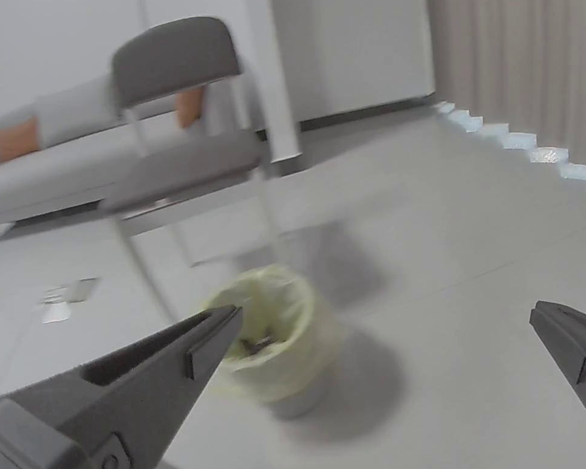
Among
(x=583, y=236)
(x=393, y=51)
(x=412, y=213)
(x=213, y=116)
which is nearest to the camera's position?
(x=583, y=236)

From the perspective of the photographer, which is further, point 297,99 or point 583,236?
point 297,99

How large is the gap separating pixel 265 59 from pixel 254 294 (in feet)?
3.90

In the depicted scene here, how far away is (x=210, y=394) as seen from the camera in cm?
76.2

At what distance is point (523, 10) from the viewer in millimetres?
918

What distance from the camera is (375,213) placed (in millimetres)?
1188

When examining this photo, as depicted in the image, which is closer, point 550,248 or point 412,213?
point 550,248

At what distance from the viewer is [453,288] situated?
0.79 m

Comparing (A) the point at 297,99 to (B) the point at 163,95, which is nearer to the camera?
(B) the point at 163,95

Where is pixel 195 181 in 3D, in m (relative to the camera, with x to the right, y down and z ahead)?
(-0.210, -0.105, 0.679)

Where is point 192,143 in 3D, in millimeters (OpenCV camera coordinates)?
(-308, -256, 932)

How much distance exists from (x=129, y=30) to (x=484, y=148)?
98.03 inches

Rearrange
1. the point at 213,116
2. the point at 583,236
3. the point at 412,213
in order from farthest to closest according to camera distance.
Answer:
the point at 213,116, the point at 412,213, the point at 583,236

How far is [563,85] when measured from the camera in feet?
2.91

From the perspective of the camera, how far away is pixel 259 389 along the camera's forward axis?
0.55 m

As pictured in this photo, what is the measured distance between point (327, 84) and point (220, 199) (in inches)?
67.05

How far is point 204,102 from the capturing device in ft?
4.88

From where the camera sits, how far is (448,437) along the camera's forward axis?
515 mm

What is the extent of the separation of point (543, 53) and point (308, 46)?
60.64 inches

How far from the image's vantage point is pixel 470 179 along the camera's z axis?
3.868ft

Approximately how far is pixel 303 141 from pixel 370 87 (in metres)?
0.66

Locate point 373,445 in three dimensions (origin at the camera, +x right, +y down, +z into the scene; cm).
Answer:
(12.6, 40.8, 55.9)

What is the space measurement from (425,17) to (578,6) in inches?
57.37
